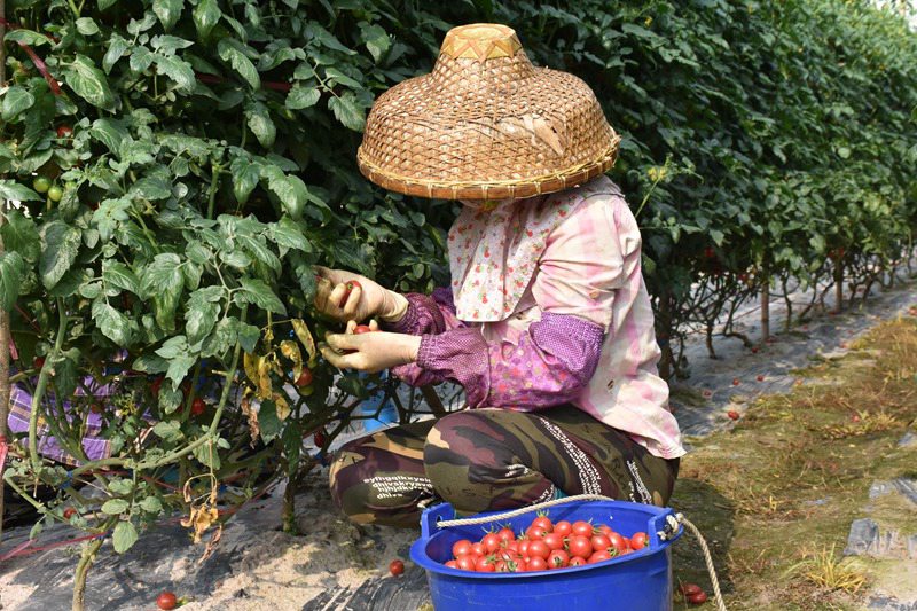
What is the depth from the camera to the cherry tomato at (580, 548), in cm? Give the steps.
Opposite edges: (568, 547), (593, 547)
True span across the line of sight ≈ 4.9 cm
Apparent span = 593 - 568 = 25 px
Focal length ≈ 1060 px
Distance = focal length · true span / apparent span = 1060 · 4.9 / 25 = 207.8 cm
